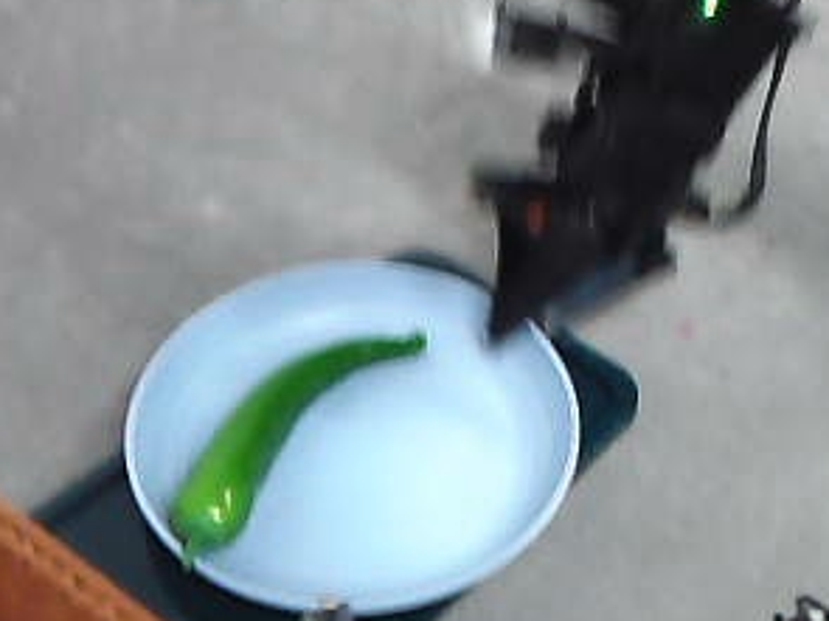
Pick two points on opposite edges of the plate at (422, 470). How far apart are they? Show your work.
Actual size ≈ 20.7 cm
Edge pixels: (125, 438), (577, 438)
Apparent size = 577 - 125 = 452 px
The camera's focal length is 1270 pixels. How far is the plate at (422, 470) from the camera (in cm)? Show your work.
Depth = focal length · actual size / apparent size = 1270 · 20.7 / 452 = 58.2 cm
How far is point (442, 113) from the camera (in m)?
0.791
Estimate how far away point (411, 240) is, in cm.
71.3
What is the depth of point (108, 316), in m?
0.656
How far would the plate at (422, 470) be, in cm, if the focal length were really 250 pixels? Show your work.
Depth = focal length · actual size / apparent size = 250 · 20.7 / 452 = 11.4 cm
